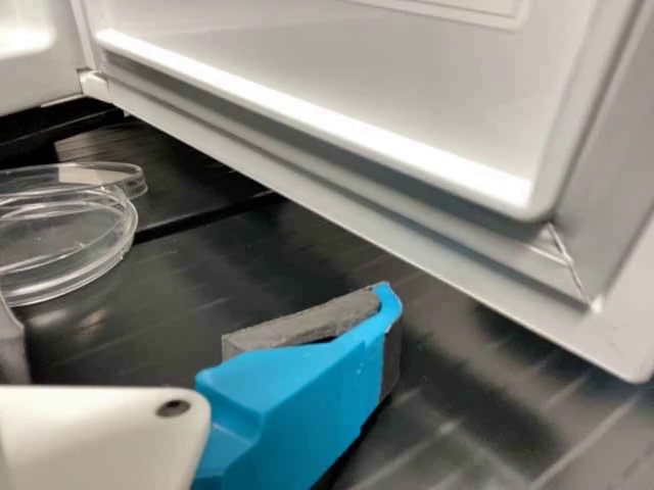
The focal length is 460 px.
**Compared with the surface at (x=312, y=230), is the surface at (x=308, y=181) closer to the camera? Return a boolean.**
true

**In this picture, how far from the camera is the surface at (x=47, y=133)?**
It's 11.9 inches away.

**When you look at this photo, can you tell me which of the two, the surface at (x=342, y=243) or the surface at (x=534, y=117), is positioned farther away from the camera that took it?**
The surface at (x=342, y=243) is further away.

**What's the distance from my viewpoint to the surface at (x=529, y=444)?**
Close to 6.2 inches.

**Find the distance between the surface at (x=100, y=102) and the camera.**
I'd say 13.2 inches.

